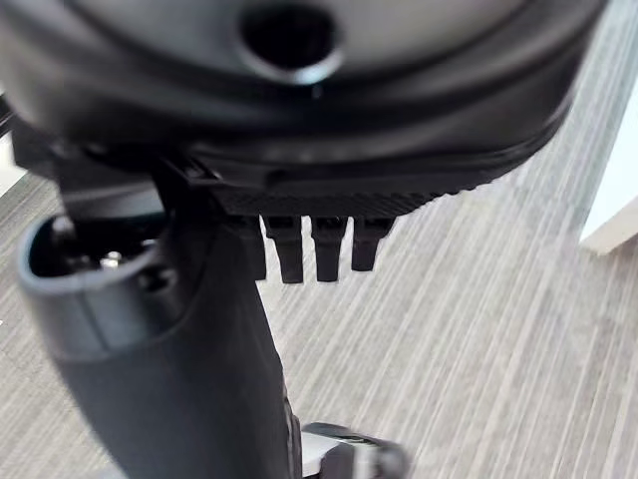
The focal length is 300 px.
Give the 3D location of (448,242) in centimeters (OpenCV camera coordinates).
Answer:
(28.1, -1.5, 65.4)

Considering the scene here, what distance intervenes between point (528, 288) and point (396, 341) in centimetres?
27.4

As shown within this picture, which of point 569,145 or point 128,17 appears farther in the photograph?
point 569,145

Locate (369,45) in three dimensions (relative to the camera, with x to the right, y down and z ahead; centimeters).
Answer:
(0.7, -2.7, 4.0)

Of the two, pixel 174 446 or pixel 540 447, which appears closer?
pixel 174 446

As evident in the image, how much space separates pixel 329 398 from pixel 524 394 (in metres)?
0.35

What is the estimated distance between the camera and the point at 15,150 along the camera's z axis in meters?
0.04

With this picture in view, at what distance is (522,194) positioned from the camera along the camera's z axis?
2.140 feet

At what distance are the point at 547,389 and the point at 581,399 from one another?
0.05 meters

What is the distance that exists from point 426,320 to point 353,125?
2.051 ft

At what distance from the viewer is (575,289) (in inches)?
22.28

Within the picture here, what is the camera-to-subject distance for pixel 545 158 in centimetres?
66.8

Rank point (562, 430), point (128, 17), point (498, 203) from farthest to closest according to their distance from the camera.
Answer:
point (498, 203)
point (562, 430)
point (128, 17)

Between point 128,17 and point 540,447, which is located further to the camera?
point 540,447

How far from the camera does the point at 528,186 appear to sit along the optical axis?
2.150 ft

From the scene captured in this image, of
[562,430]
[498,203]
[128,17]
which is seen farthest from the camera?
[498,203]

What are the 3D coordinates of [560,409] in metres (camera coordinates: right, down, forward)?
(0.412, 0.271, 0.511)

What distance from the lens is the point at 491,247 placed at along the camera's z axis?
2.061 feet

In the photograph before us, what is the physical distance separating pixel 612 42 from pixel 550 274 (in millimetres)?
641

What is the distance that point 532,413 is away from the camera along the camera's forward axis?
0.52 meters

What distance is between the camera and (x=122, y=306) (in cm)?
4.2

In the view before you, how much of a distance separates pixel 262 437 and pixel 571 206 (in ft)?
2.56

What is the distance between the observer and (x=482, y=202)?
2.187 ft
